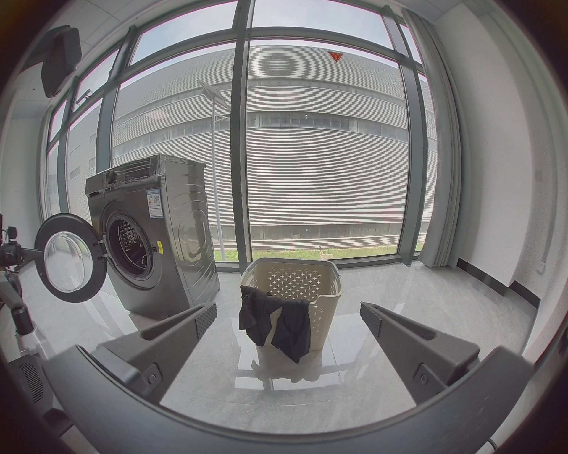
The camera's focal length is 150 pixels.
So how much further back is pixel (393, 152) than the basket at pixel (322, 307), then?
a) 23.6 inches
b) 14.9 inches
=> a)
Distance of pixel (193, 220) from the lens?
a) 15.0 inches
b) 28.2 inches
=> b)
What is the direct line distance between pixel (399, 269) and the basket at pixel (322, 307)?
a) 9.7 inches
b) 21.0 inches
c) 45.2 inches
d) 4.5 inches
=> c)
What's the as-the-crow-flies distance from pixel (393, 152) to pixel (350, 310)?
a) 101.9 inches
b) 26.1 inches
c) 51.6 inches
=> c)
